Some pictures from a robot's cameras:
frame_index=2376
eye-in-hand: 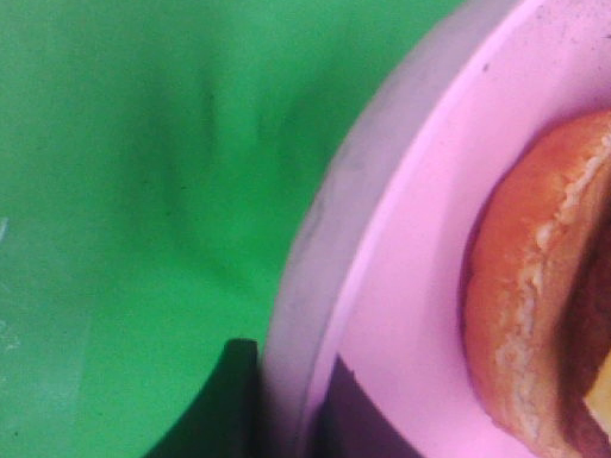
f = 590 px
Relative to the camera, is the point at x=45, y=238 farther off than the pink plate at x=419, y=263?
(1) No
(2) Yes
2
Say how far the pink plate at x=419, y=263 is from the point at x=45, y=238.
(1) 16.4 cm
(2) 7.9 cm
1
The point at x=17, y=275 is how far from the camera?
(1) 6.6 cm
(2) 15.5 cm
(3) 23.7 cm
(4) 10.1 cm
3
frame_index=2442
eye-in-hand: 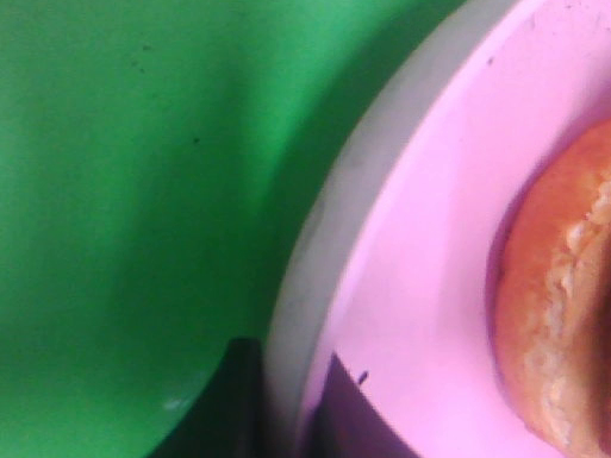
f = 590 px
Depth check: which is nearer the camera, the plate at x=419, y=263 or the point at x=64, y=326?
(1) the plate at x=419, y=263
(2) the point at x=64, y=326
2
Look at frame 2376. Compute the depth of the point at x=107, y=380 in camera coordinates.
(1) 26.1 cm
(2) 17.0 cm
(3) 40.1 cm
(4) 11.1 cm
1
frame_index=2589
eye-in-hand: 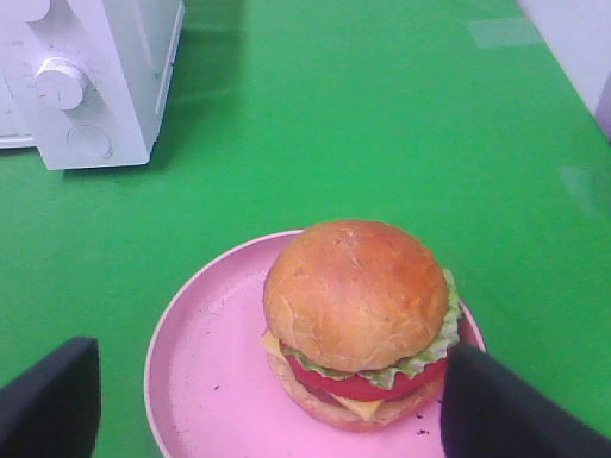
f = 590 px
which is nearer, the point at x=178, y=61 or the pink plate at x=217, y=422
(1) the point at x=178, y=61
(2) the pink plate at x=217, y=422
2
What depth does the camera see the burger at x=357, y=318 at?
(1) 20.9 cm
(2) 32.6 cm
2
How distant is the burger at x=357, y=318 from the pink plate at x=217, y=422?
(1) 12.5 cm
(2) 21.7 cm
1
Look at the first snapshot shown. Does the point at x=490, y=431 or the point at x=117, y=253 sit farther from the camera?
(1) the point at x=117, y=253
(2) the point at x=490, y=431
1
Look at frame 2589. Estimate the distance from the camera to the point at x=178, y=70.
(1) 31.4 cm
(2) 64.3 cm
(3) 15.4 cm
2
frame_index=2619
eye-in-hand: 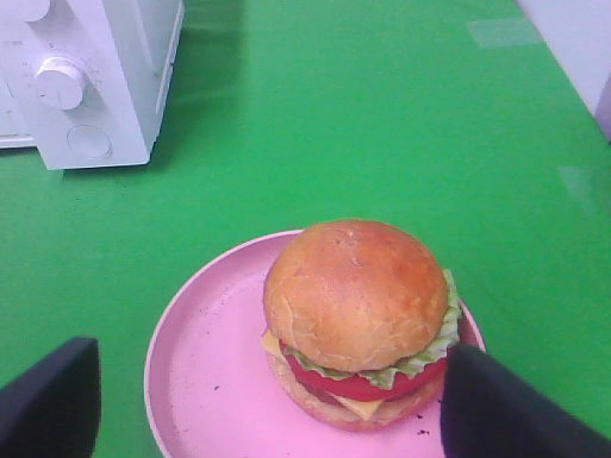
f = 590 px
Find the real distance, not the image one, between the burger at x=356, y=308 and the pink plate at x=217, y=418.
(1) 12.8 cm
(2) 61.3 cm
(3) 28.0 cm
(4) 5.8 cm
1
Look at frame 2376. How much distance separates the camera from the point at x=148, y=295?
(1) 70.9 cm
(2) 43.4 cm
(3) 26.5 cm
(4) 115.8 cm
3
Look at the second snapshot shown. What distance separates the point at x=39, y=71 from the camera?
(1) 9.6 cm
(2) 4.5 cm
1
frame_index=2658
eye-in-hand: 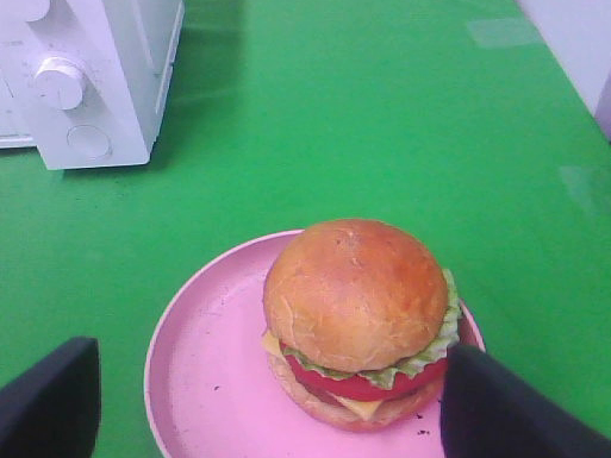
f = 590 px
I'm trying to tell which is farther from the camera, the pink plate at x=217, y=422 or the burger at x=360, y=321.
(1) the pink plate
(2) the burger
1
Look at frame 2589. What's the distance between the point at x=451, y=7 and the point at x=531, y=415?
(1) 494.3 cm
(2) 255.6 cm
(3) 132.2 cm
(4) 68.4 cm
4
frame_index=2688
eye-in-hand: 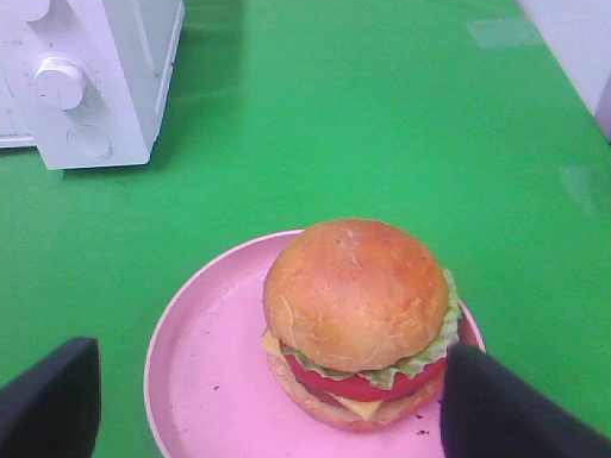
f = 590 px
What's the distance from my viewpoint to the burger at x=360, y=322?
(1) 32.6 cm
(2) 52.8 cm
1
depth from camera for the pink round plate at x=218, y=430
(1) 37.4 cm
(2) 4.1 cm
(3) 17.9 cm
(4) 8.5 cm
1
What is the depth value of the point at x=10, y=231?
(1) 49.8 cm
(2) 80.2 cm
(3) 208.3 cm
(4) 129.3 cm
1
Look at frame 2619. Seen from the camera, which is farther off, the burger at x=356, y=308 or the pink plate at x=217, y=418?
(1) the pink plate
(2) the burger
1
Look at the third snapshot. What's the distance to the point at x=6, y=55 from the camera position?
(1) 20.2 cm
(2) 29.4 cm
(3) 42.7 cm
3
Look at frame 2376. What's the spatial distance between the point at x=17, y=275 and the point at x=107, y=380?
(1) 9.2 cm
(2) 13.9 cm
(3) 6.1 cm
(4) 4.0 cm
3
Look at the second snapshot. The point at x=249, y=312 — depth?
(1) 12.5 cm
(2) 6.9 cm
1
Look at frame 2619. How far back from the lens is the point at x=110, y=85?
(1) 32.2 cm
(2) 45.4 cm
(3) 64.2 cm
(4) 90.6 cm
2
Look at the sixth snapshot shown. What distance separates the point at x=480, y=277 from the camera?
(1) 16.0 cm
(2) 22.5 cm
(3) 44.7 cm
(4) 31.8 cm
3
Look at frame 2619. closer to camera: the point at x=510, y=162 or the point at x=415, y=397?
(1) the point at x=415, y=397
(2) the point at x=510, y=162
1
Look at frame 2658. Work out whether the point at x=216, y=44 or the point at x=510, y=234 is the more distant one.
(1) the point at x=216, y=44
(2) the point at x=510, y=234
1
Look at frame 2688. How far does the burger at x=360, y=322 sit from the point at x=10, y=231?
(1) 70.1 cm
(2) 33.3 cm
2
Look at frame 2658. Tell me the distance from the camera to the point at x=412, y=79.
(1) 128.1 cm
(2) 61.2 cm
2
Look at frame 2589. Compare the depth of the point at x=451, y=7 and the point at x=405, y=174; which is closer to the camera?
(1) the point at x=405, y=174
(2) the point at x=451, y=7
1
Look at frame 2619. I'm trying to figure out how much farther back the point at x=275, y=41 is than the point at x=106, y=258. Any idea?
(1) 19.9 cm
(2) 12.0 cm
1
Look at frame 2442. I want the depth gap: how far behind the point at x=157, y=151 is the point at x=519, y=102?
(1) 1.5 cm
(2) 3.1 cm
2
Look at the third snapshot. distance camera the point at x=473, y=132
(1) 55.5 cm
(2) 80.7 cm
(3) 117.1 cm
1
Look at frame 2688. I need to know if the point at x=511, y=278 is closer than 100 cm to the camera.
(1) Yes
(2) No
1
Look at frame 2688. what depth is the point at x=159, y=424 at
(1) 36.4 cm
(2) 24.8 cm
1
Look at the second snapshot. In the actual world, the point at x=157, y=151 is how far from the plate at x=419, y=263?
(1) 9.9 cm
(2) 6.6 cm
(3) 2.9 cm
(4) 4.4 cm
2
